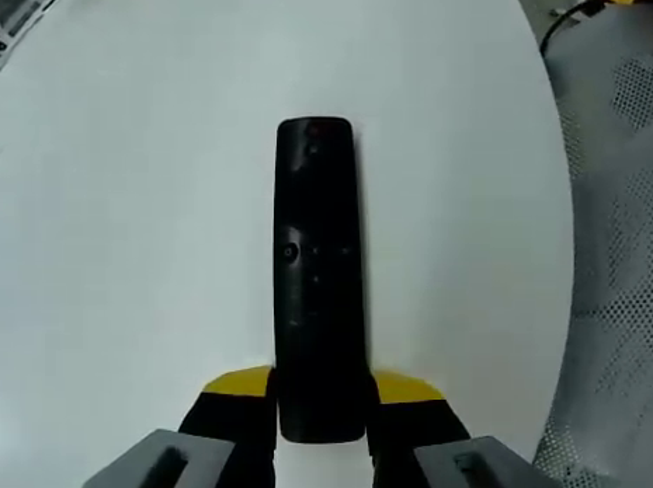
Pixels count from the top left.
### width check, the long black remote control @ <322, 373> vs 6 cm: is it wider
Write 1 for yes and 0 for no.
0

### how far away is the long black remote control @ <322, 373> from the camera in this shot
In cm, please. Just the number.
10.5

